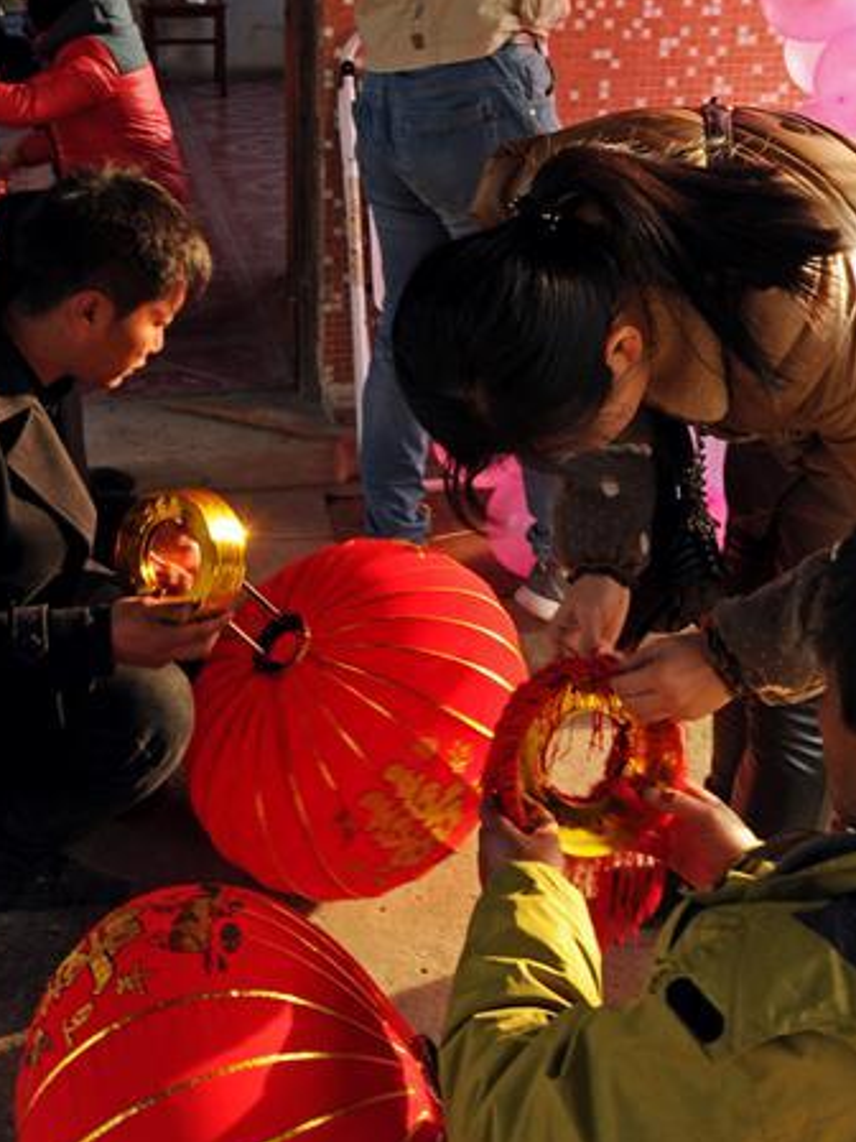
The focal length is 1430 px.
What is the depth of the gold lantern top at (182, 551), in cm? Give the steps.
Opposite edges: (115, 551), (248, 551)
Real size: about 22.5 cm
Size in the image = 248 - 115 = 133 px
Depth = focal length * real size / size in the image = 1430 * 22.5 / 133 = 241.9 cm
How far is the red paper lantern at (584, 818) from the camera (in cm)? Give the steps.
Opposite edges: (507, 703), (670, 894)
Real size: about 32.2 cm
Size in the image = sqrt((670 - 507)^2 + (894 - 703)^2) = 251 px
Depth = focal length * real size / size in the image = 1430 * 32.2 / 251 = 183.5 cm
